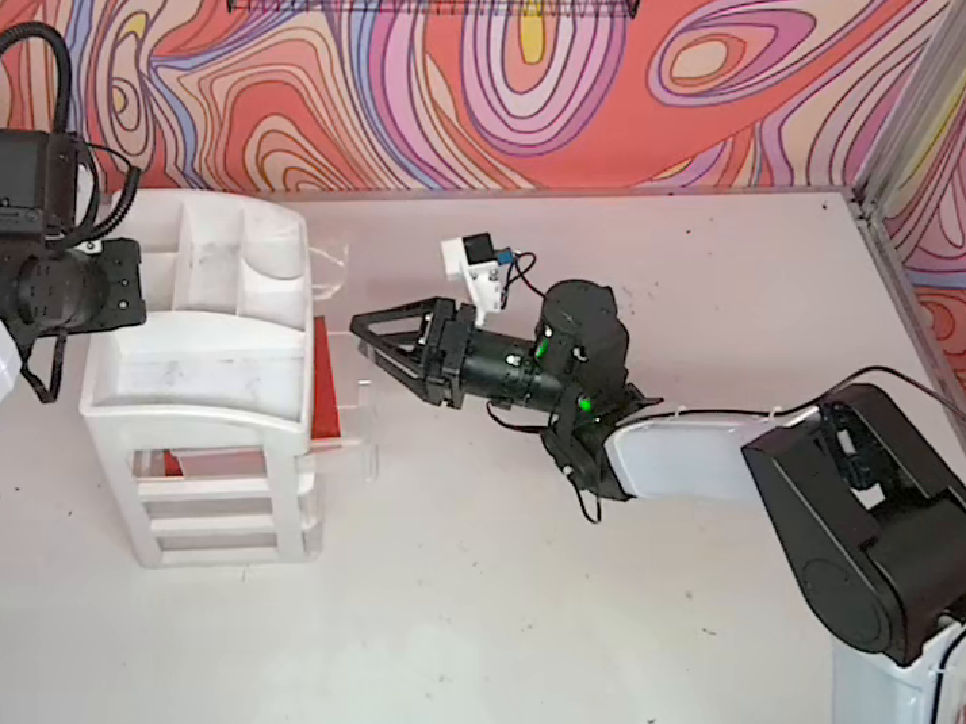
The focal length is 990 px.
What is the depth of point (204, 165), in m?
1.226
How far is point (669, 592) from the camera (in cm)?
90.7
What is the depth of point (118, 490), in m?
0.819
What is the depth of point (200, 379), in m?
0.820
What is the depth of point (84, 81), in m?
1.142
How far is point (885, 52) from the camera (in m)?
1.121
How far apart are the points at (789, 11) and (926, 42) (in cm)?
16.9
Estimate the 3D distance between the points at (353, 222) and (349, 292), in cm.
31.4
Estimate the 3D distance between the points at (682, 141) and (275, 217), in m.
0.587
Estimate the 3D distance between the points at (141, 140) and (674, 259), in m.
0.654
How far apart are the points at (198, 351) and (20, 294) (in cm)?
29.1
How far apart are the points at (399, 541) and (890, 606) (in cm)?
48.5
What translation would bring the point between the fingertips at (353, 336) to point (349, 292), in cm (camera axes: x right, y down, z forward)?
-0.4, -3.8, 8.4
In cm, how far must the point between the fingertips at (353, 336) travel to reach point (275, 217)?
12.9
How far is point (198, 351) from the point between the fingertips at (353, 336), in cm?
13.5
